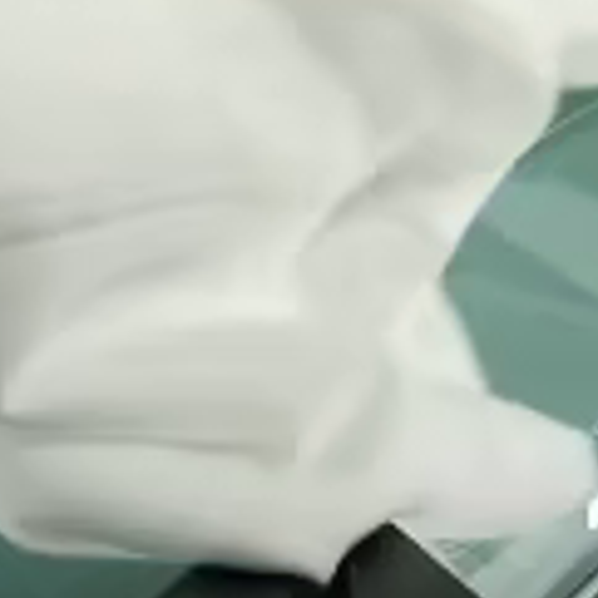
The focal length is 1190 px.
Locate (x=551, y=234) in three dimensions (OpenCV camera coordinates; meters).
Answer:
(0.062, -0.016, 0.290)

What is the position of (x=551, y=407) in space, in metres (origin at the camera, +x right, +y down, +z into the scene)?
(0.070, 0.030, 0.329)

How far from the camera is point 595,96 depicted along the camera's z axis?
27.7 centimetres

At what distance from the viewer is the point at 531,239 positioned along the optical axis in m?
0.284

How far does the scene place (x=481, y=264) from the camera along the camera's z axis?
0.273m

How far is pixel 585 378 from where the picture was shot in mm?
338

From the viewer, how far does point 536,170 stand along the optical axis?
0.894 feet

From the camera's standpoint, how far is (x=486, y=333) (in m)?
0.286

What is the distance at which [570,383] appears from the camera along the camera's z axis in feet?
1.090

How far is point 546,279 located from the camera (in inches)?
11.71

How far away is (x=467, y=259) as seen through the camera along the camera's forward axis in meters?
0.267
